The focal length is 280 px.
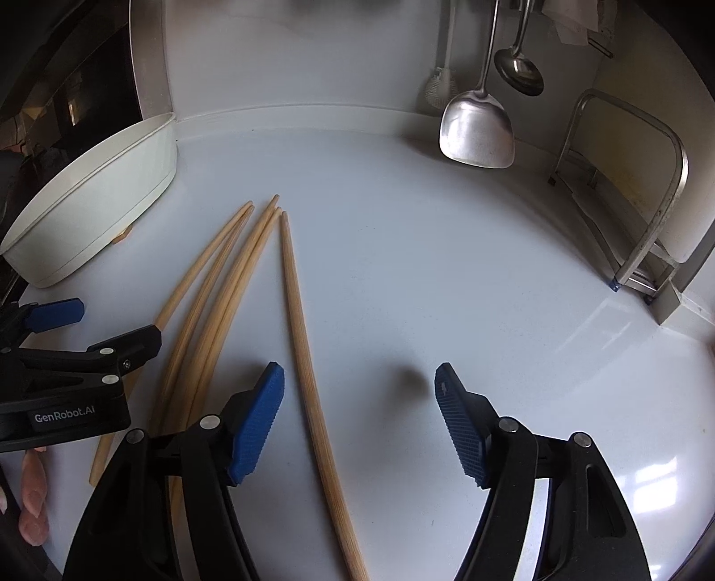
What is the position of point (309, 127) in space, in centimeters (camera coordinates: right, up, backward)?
(-7.3, 27.0, -35.2)

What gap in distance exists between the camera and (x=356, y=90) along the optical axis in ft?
1.004

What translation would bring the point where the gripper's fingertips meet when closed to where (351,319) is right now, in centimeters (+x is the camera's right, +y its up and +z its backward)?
(-0.5, 2.8, -1.9)

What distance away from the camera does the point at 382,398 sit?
122mm

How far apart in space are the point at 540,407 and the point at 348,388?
10.4 centimetres

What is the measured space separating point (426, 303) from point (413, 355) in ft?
0.118

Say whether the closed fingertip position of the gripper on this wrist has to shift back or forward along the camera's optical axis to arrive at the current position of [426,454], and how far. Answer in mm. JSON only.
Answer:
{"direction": "back", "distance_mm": 24}

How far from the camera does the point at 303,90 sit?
1.030ft

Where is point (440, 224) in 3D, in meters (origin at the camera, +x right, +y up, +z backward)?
(0.066, 0.064, -0.205)

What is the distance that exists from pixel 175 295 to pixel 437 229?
0.636ft

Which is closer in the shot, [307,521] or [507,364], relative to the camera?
[307,521]

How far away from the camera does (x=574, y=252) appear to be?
0.203 metres

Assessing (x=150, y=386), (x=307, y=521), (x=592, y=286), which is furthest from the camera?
(x=592, y=286)

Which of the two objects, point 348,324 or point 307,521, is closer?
point 307,521

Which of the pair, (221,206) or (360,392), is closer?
(360,392)

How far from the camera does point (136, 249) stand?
0.592 feet

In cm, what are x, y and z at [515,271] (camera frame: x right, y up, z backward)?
(11.7, 2.5, -17.9)

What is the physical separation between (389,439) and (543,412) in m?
0.086

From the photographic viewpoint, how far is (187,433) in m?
0.066

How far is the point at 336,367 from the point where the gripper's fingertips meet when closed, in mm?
13

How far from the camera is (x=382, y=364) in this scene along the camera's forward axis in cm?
13.3

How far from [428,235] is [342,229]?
6.3 cm

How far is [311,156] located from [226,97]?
0.250 m

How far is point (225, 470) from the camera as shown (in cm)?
6.0

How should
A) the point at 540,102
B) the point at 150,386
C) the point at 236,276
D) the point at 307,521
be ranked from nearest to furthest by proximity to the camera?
the point at 307,521
the point at 150,386
the point at 236,276
the point at 540,102

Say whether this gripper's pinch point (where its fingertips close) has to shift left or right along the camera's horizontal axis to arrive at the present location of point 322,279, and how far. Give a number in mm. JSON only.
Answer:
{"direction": "left", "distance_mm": 22}

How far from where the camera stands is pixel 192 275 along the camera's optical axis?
16.1 centimetres
